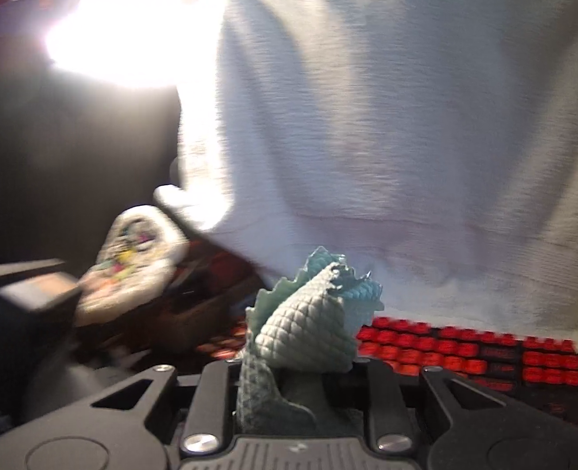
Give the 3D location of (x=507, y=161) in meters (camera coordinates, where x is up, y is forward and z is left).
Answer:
(0.072, 0.246, -0.197)

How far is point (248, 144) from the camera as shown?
335mm

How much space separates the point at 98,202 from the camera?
0.385m

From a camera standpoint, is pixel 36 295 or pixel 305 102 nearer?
pixel 36 295

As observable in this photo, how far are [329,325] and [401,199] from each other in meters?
0.244

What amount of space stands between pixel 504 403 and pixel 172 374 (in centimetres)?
8.6

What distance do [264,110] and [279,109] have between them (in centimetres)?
1.6

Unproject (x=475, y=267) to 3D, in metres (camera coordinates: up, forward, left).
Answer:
(-0.029, 0.291, -0.186)

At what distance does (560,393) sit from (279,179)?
32.9 centimetres

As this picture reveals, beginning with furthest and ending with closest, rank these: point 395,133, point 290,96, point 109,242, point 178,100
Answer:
point 178,100 > point 109,242 > point 290,96 > point 395,133

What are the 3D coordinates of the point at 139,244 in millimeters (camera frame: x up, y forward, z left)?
(-7, 324, 159)

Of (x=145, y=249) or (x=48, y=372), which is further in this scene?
(x=145, y=249)

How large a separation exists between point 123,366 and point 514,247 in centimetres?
41.3

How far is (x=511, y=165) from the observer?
24.5 cm

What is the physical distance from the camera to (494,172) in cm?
25.5

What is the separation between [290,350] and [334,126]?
0.258m

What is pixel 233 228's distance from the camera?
1.108 ft

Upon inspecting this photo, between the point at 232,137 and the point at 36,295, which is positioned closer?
the point at 36,295

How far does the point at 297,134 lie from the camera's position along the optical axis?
0.318 metres

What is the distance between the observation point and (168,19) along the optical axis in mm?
416

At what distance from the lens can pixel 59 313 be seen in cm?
11.4

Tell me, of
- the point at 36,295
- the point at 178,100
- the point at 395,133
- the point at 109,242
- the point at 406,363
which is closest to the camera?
the point at 36,295

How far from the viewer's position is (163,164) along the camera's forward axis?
456 millimetres
